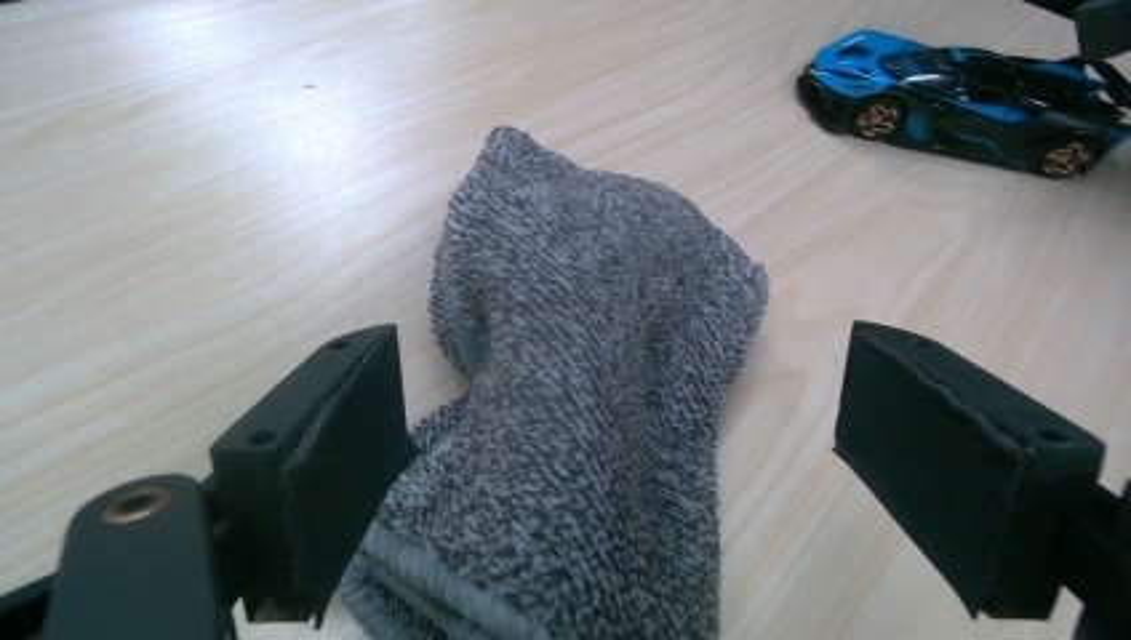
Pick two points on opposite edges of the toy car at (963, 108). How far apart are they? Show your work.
Actual size: about 5.5 cm
Opposite edges: (957, 156), (972, 48)
Size in the image = sqrt((972 - 957)^2 + (156 - 48)^2) = 109 px
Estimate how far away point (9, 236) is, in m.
0.184
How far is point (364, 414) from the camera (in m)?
0.080
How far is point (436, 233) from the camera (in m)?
0.208
